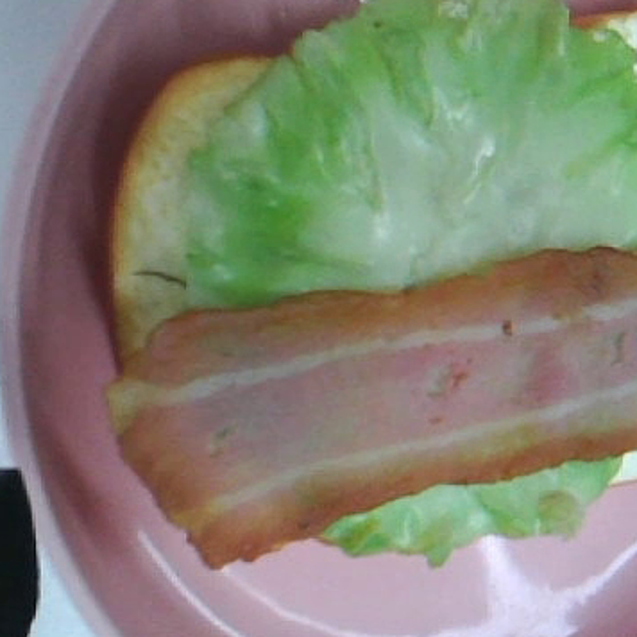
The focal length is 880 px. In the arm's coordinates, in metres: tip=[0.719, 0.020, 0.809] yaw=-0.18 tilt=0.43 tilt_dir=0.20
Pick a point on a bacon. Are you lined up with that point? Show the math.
Bacon: at (276, 421)
Where the gripper would land: (277, 419)
Error right in the picture ≈ -0.001 m
Error up in the picture ≈ -0.001 m
Picture right, in the arm's axes = (cos(yaw), sin(yaw)) = (cos(-0.18), sin(-0.18)) = (0.984, -0.179)
Picture up, in the arm's axes = (-sin(yaw), cos(yaw)) = (0.179, 0.984)
Move = error right × picture right + error up × picture up = -0.001 × (0.984, -0.179) + (-0.001) × (0.179, 0.984) = (-0.001, -0.001) m
Goal = tip + move = (0.719, 0.020) + (-0.001, -0.001) = (0.718, 0.019) m
Distance to move = √((-0.001)² + (-0.001)²) = 0.001 m
Lined up (within 0.02 m)? 0.001 < 0.02, so yes
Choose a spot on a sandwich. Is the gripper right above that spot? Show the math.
Sandwich: at (410, 253)
Where the gripper would land: (277, 419)
Error right in the picture ≈ 0.026 m
Error up in the picture ≈ 0.029 m
Picture right, in the arm's axes = (cos(yaw), sin(yaw)) = (cos(-0.18), sin(-0.18)) = (0.984, -0.179)
Picture up, in the arm's axes = (-sin(yaw), cos(yaw)) = (0.179, 0.984)
Move = error right × picture right + error up × picture up = 0.026 × (0.984, -0.179) + 0.029 × (0.179, 0.984) = (0.031, 0.024) m
Goal = tip + move = (0.719, 0.020) + (0.031, 0.024) = (0.750, 0.044) m
Distance to move = √(0.031² + 0.024²) = 0.039 m
Lined up (within 0.02 m)? 0.039 ≥ 0.02, so no
